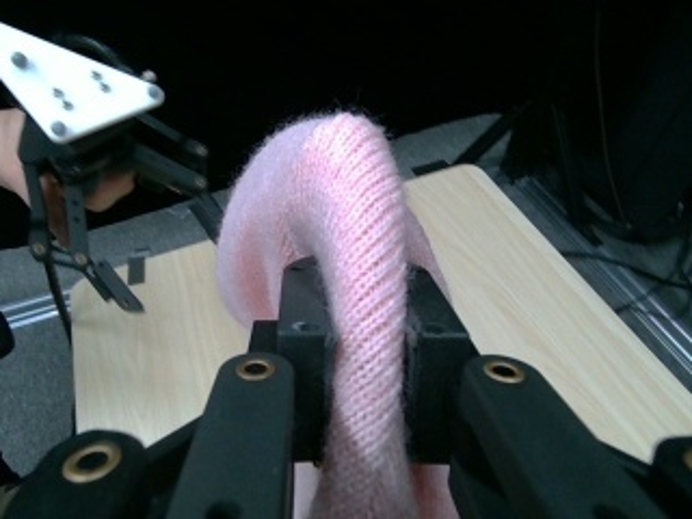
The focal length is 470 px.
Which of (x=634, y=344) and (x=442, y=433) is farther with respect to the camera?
(x=634, y=344)

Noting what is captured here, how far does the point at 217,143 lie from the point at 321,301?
121.1 centimetres

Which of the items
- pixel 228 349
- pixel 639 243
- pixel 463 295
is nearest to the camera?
pixel 228 349

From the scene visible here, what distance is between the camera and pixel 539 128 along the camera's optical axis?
1.544m

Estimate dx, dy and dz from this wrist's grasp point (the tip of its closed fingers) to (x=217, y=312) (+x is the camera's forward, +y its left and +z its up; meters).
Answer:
(0.444, 0.155, -0.058)

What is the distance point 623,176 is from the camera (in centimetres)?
144.8

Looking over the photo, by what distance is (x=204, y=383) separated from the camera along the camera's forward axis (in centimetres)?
50.0

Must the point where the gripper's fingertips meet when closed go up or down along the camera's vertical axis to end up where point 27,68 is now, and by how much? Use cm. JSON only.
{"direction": "up", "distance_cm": 9.8}

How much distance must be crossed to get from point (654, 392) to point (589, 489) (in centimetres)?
55.4

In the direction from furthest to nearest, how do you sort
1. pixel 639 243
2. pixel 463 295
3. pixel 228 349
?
pixel 639 243
pixel 463 295
pixel 228 349

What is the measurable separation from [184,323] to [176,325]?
10mm

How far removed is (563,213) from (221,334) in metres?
1.387

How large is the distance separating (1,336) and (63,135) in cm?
39.9

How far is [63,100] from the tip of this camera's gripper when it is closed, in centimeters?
19.1

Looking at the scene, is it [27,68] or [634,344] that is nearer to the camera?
[27,68]

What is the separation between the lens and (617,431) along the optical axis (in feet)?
1.584

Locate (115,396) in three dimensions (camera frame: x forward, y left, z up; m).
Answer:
(0.487, 0.249, -0.149)

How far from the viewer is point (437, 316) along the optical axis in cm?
8.4

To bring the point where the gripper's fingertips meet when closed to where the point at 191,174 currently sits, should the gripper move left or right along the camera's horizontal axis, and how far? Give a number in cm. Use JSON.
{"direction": "left", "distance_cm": 10.1}

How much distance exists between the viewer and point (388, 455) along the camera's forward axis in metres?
0.079

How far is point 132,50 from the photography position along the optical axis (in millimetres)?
959

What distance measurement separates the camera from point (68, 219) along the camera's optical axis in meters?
0.260

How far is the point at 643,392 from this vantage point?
1.673 ft

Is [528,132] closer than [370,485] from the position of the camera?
No

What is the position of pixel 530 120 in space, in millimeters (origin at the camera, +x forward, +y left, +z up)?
(1507, -568, 432)

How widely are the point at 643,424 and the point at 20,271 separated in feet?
5.334

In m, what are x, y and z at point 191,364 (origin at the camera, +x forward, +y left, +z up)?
(0.514, 0.174, -0.118)
